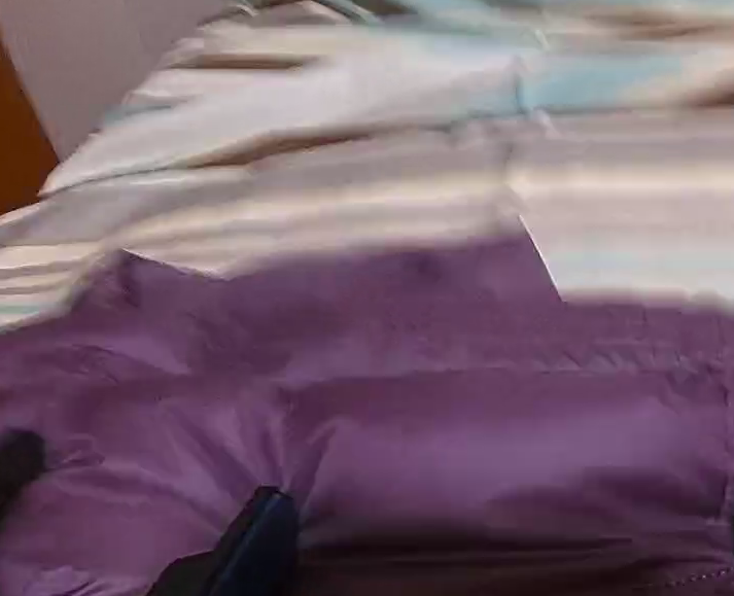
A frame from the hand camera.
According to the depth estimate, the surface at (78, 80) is 1.424 metres from the camera.
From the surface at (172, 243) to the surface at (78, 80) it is 1.381 metres.
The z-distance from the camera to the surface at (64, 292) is 0.328 metres.
